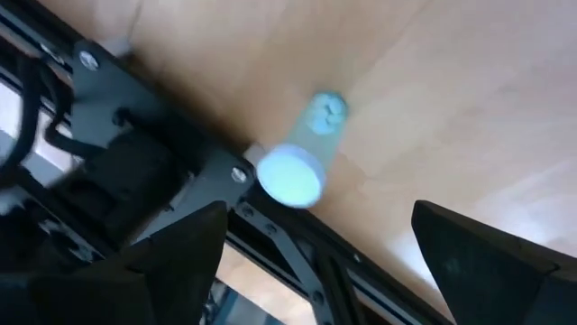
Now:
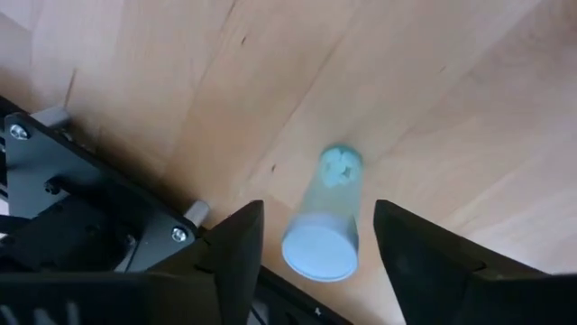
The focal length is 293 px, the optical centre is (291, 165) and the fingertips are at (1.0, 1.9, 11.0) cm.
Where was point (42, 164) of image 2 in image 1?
[109, 95]
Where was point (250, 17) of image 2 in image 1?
out of view
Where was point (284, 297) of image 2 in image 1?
[325, 240]
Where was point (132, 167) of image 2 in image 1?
[191, 105]
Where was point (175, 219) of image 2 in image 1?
[235, 159]
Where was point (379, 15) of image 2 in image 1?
out of view
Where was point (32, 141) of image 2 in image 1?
[101, 71]
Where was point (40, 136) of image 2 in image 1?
[109, 67]
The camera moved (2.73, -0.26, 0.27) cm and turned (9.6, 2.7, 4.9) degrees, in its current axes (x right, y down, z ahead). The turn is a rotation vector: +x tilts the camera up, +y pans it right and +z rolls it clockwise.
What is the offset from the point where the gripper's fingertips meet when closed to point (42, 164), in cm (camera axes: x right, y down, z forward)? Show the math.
Same point in image 1: (109, 95)
Lens distortion: small
Without the rotation = (109, 95) rotated by (-9.6, -2.7, -4.9) degrees = (90, 160)
Shift in x = 90 − 42 = 48 px
Pixels from centre = 90 − 291 = -201 px
Depth = (focal length × move right − pixels from centre × move ahead) / shift = (293 × 2.73 − (-201) × 0.27) / 48 = (799.89 − (-54.27)) / 48 = 854.16 / 48 = 17.8 cm
Right of the camera ≈ -15.3 cm
Down from the camera ≈ -0.1 cm
From the fingertips = (right, down, depth) − fingertips = (-15.3, -0.1, 17.8) − (1.0, 1.9, 11.0) = (-16.3, -2.0, 6.8) cm
Between the fingers? no
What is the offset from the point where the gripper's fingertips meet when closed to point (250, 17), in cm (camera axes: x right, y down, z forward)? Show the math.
Same point in image 1: out of view, so can't triangulate
Depth by eye ≈ 12.5 cm
Right of the camera = (x − centre x) × depth / focal length = (250 − 291) × 12.5 / 293 = -1.7 cm
Down from the camera = (y − centre y) × depth / focal length = (17 − 165) × 12.5 / 293 = -6.3 cm
From the fingertips = (right, down, depth) − fingertips = (-1.7, -6.3, 12.5) − (1.0, 1.9, 11.0) = (-2.7, -8.2, 1.5) cm
Between the fingers? no
